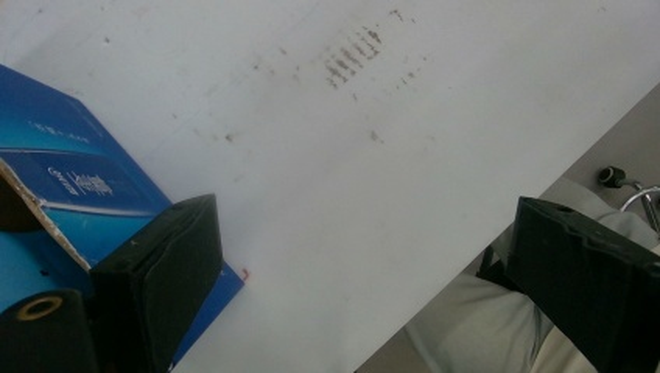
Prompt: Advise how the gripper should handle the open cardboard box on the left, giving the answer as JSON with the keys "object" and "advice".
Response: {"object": "cardboard box", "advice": "Grip it gently by a side wall so the cardboard is not crushed."}

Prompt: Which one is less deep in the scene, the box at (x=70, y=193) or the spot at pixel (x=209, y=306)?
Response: box at (x=70, y=193)

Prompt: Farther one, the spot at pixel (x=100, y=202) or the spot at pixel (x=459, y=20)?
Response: spot at pixel (x=459, y=20)

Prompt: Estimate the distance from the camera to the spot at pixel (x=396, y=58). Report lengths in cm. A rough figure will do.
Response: 35

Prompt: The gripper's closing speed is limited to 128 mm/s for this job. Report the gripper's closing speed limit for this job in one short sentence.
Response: The closing speed limit is 128 mm/s.

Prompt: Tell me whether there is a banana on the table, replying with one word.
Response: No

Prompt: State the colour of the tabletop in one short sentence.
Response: The tabletop is white.

